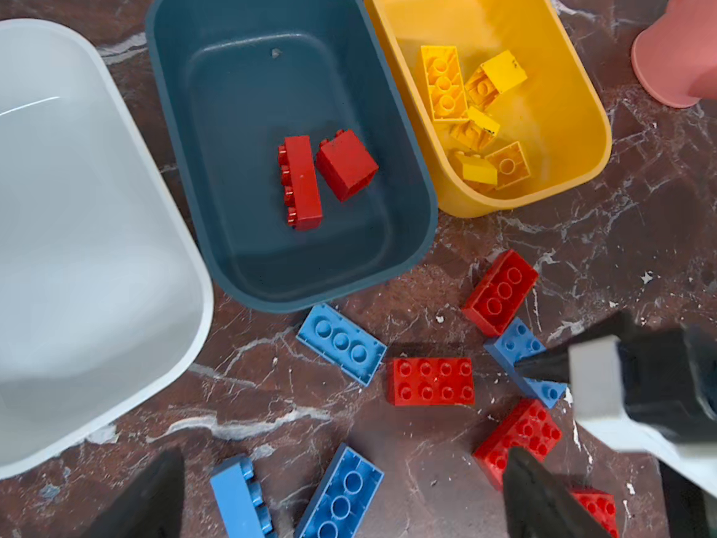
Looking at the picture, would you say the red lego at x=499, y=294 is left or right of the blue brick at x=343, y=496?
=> right
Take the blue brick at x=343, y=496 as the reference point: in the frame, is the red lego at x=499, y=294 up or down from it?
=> up
